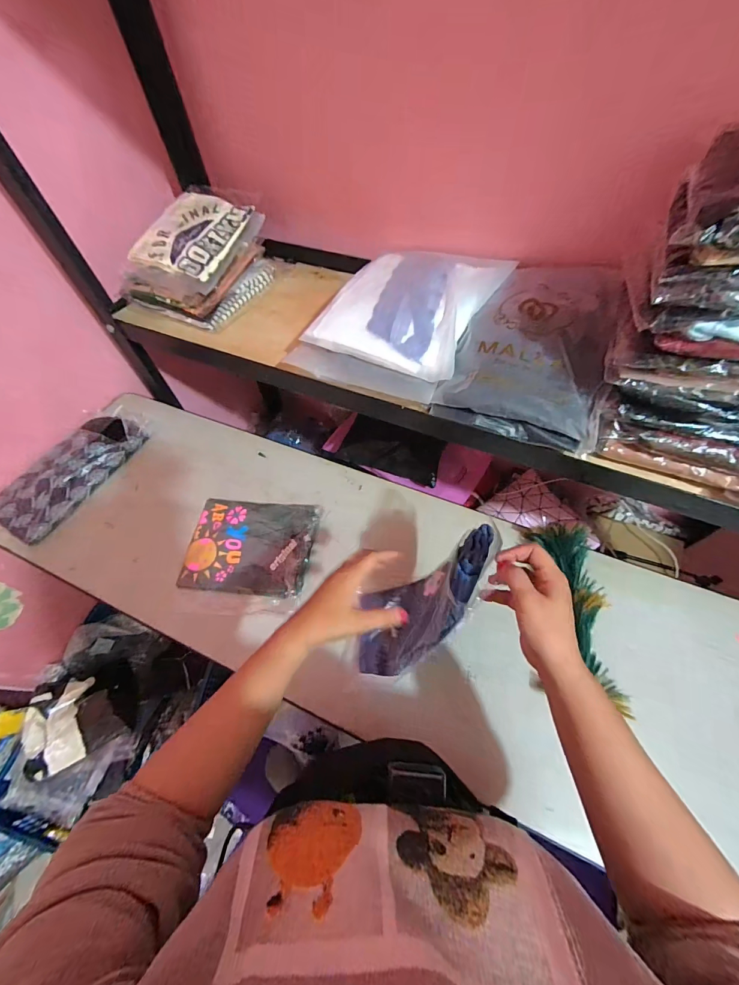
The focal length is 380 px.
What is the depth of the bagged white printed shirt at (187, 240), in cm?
81.4
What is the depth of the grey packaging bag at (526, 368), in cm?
66.9
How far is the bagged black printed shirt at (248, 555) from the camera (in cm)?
74.6
